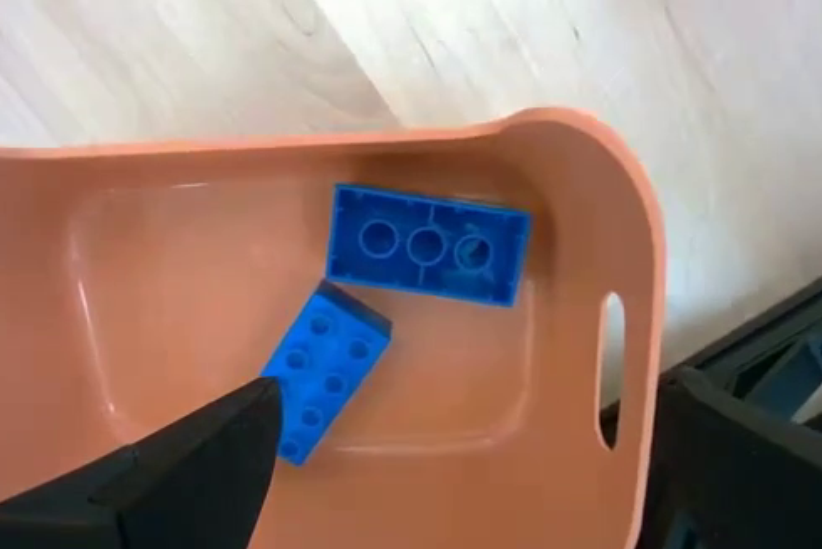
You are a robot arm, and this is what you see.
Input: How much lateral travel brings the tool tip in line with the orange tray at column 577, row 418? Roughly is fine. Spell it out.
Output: four centimetres to the right
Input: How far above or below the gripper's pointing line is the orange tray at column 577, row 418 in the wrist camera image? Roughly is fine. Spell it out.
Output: four centimetres down
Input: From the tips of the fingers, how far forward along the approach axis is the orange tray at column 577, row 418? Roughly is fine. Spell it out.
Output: five centimetres
